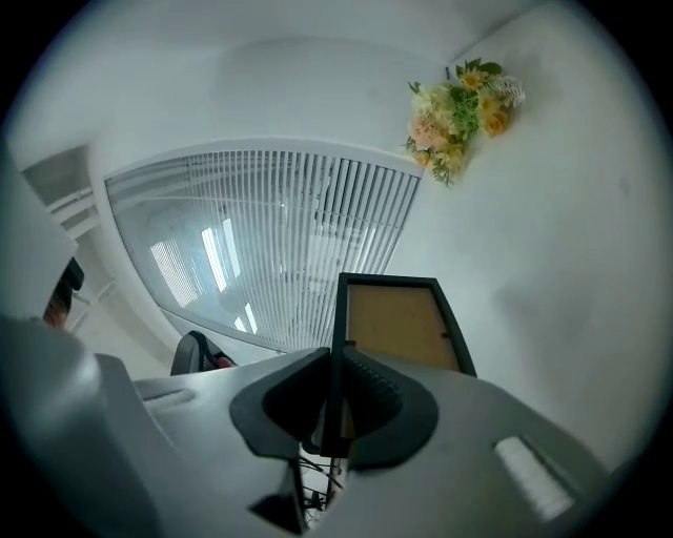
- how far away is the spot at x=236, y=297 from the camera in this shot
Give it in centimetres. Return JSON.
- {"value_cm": 71.7}
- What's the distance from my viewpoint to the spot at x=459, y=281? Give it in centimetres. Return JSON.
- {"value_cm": 18.6}
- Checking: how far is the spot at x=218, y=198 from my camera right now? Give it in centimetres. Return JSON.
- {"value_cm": 44.4}
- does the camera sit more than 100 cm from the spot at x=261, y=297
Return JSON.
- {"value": false}
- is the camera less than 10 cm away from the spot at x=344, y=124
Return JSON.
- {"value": false}
